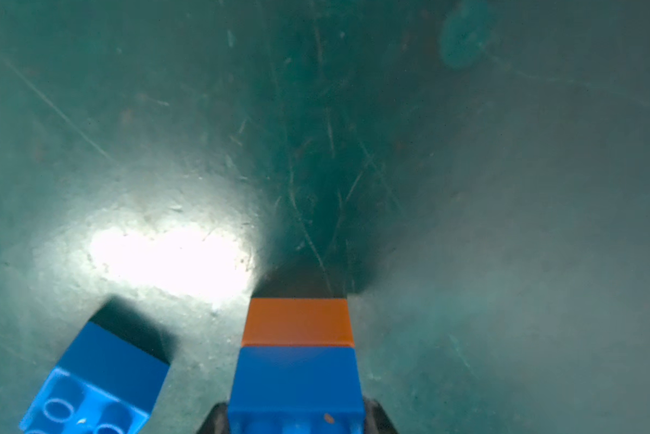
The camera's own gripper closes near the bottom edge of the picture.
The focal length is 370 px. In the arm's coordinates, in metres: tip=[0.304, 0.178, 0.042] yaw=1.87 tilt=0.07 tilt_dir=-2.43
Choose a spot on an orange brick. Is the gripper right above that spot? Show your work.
Orange brick: at (284, 321)
Going straight down, the gripper lands at: (288, 426)
Error right in the picture ≈ -0.002 m
Error up in the picture ≈ 0.013 m
Picture right, in the arm's axes = (cos(yaw), sin(yaw)) = (cos(1.87), sin(1.87)) = (-0.295, 0.956)
Picture up, in the arm's axes = (-sin(yaw), cos(yaw)) = (-0.956, -0.295)
Move = error right × picture right + error up × picture up = -0.002 × (-0.295, 0.956) + 0.013 × (-0.956, -0.295) = (-0.012, -0.006) m
Target = tip + move = (0.304, 0.178) + (-0.012, -0.006) = (0.292, 0.172) m
Length of the move = √((-0.012)² + (-0.006)²) = 0.013 m
Lined up (within 0.02 m)? 0.013 < 0.02, so yes
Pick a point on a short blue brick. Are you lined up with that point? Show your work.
Short blue brick: at (92, 405)
Going straight down, the gripper lands at: (288, 426)
Error right in the picture ≈ -0.062 m
Error up in the picture ≈ -0.012 m, ignoring height (the point only appears above the landing spot because of the viewpoint)
Picture right, in the arm's axes = (cos(yaw), sin(yaw)) = (cos(1.87), sin(1.87)) = (-0.295, 0.956)
Picture up, in the arm's axes = (-sin(yaw), cos(yaw)) = (-0.956, -0.295)
Move = error right × picture right + error up × picture up = -0.062 × (-0.295, 0.956) + (-0.012) × (-0.956, -0.295) = (0.030, -0.056) m
Target = tip + move = (0.304, 0.178) + (0.030, -0.056) = (0.334, 0.122) m
Length of the move = √(0.030² + (-0.056)²) = 0.064 m
Lined up (within 0.02 m)? 0.064 ≥ 0.02, so no
